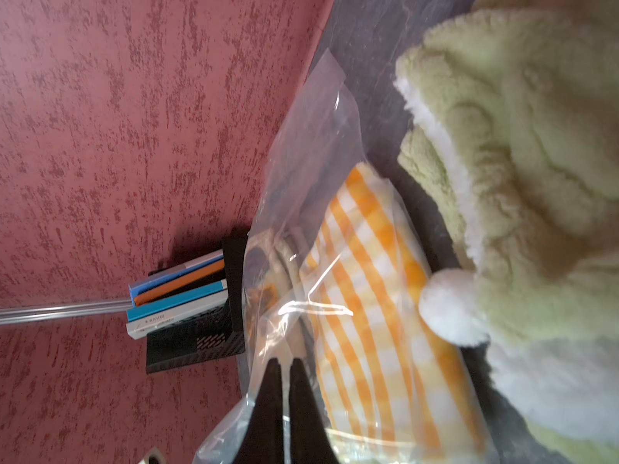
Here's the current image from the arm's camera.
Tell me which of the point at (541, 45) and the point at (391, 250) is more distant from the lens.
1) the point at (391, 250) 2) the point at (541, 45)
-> 1)
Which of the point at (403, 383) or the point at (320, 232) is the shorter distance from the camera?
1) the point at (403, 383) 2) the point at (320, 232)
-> 1)
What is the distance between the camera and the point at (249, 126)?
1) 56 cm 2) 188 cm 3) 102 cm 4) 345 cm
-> 1)
